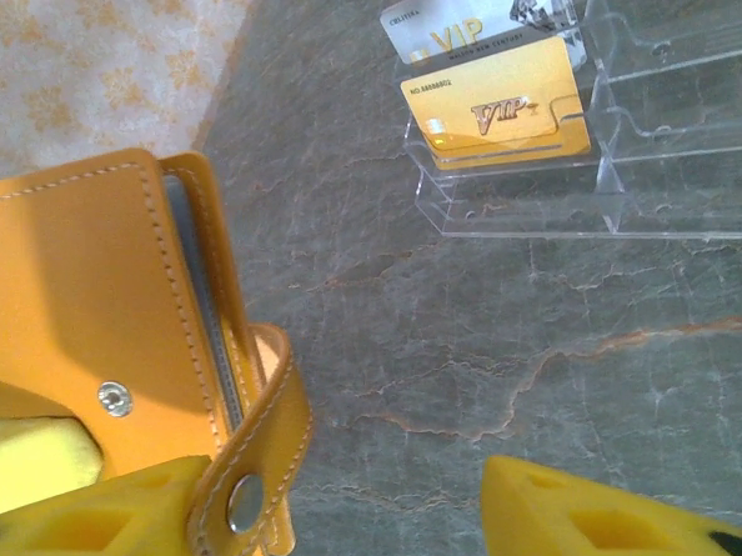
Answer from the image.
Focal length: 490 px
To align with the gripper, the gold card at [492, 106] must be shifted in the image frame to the left.
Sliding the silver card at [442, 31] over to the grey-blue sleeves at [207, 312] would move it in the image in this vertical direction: down.
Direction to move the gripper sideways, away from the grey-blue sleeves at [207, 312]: right.
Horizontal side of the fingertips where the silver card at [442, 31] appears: right
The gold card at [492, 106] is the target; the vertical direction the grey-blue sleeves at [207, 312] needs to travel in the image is up.
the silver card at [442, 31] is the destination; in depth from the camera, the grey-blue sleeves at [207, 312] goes farther
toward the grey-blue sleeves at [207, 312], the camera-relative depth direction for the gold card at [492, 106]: closer
